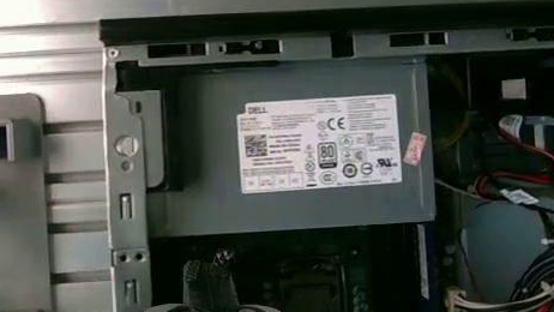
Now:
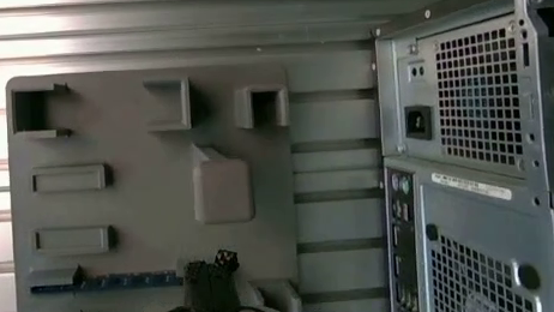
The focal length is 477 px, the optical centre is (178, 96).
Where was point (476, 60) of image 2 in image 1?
hidden
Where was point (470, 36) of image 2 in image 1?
hidden
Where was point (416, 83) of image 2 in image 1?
hidden
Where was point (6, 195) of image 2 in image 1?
out of view
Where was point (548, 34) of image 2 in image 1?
[116, 88]
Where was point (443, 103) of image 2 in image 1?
hidden
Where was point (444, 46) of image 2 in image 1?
hidden
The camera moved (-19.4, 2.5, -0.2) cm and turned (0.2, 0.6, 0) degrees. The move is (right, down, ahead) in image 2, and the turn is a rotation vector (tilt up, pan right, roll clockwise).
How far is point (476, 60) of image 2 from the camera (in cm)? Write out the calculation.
Same point in image 1: hidden, so can't triangulate
Estimated depth ≈ 27.6 cm
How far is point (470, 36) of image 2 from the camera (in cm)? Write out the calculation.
Same point in image 1: hidden, so can't triangulate
Estimated depth ≈ 27.7 cm
